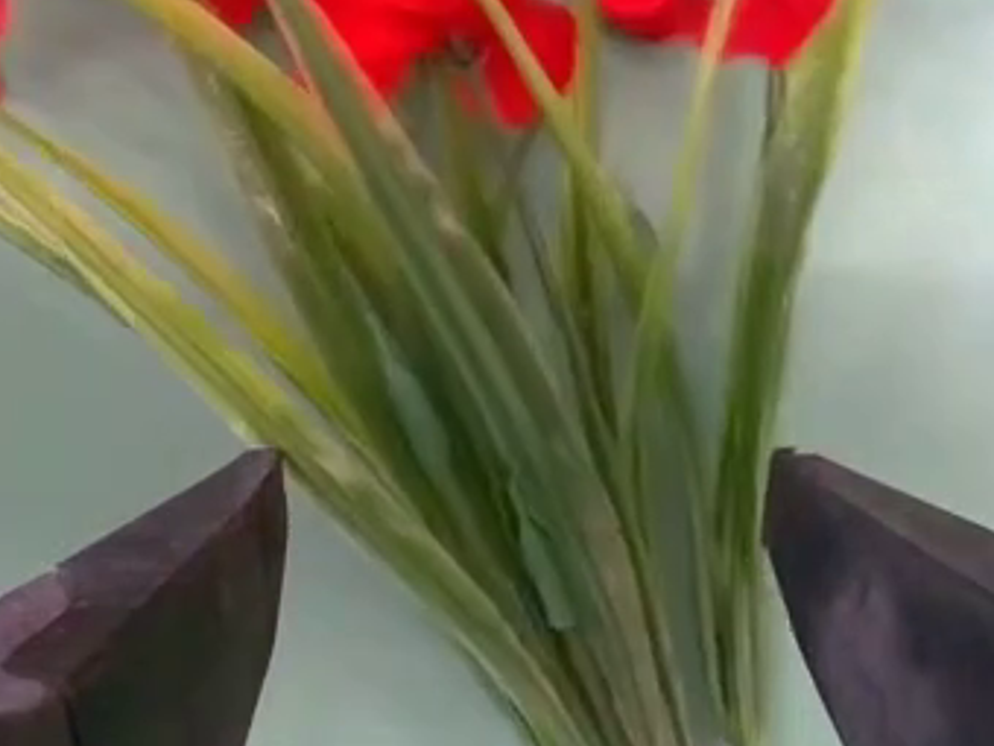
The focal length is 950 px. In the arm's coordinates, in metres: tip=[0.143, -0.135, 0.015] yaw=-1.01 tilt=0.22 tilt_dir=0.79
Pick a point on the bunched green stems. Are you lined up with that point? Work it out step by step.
Bunched green stems: pixel (513, 492)
Going straight down, the gripper lands at: (530, 455)
Gap right in the picture ≈ -0.002 m
Gap up in the picture ≈ -0.005 m
Picture right, in the arm's axes = (cos(yaw), sin(yaw)) = (cos(-1.01), sin(-1.01)) = (0.532, -0.847)
Picture up, in the arm's axes = (-sin(yaw), cos(yaw)) = (0.847, 0.532)
Move = gap right × picture right + gap up × picture up = -0.002 × (0.532, -0.847) + (-0.005) × (0.847, 0.532) = (-0.005, -0.001) m
New position = tip + move = (0.143, -0.135) + (-0.005, -0.001) = (0.138, -0.136) m
Length of the move = √((-0.005)² + (-0.001)²) = 0.005 m
Lined up (within 0.02 m)? 0.005 < 0.02, so yes
